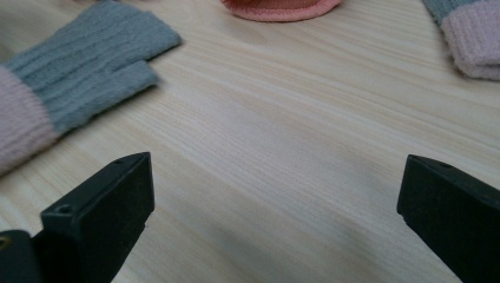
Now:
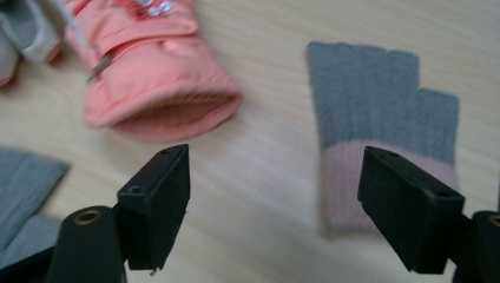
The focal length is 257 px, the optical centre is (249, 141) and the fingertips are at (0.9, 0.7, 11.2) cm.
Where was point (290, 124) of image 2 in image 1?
[400, 9]
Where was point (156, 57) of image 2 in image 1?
out of view
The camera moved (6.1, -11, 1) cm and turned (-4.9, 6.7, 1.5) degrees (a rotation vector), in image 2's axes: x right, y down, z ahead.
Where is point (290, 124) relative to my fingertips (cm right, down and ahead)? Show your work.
Match in image 1: (400, 9)
Lens distortion: small
Corrected for the turn = (400, 9) rotated by (4.9, -6.7, -1.5) degrees = (364, -15)
Parallax in y = -15 − 124 = -139 px
Pixels from centre = -15 − 141 = -156 px
Depth = (focal length × move down − pixels from centre × move ahead) / parallax = (257 × (-11) − (-156) × 1) / (-139) = (-2827 − (-156)) / (-139) = -2671 / (-139) = 19.2 cm
Right of the camera = (x − centre x) × depth / focal length = (290 − 249) × 19.2 / 257 = 3.1 cm
Down from the camera = (y − centre y) × depth / focal length = (124 − 141) × 19.2 / 257 = -1.3 cm
Offset = (right, down, depth) − fingertips = (3.1, -1.3, 19.2) − (0.9, 0.7, 11.2) = (2.2, -2.0, 8.0) cm
Would closing now pinch that exact spot? no
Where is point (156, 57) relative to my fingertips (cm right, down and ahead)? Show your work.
Match in image 1: out of view, so can't triangulate
Depth by eye ≈ 15.6 cm
Right of the camera = (x − centre x) × depth / focal length = (156 − 249) × 15.6 / 257 = -5.6 cm
Down from the camera = (y − centre y) × depth / focal length = (57 − 141) × 15.6 / 257 = -5.1 cm
Offset = (right, down, depth) − fingertips = (-5.6, -5.1, 15.6) − (0.9, 0.7, 11.2) = (-6.5, -5.8, 4.4) cm
Would closing now pinch that exact spot? no
